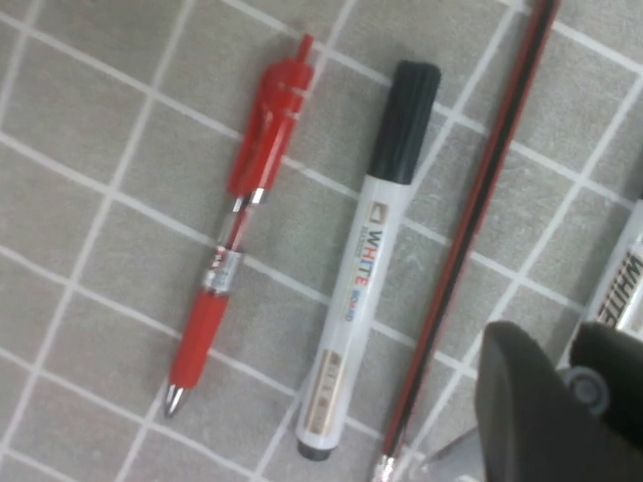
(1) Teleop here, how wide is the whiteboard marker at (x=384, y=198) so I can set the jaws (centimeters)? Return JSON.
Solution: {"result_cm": 1.6}
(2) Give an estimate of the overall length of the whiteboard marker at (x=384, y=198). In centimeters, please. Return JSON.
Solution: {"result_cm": 14.5}
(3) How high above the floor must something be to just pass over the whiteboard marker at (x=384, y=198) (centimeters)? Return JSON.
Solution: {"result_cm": 1.5}
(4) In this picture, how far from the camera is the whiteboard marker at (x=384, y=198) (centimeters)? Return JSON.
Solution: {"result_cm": 20.2}
